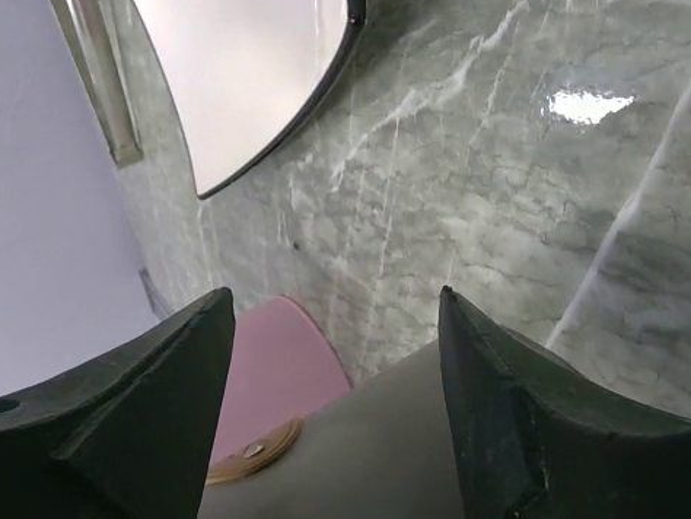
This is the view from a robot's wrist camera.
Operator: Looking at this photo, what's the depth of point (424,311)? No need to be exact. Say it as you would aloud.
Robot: twenty-two centimetres
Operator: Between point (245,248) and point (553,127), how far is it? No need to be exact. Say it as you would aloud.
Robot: twenty-seven centimetres
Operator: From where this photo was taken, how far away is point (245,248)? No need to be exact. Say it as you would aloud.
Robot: thirty-nine centimetres
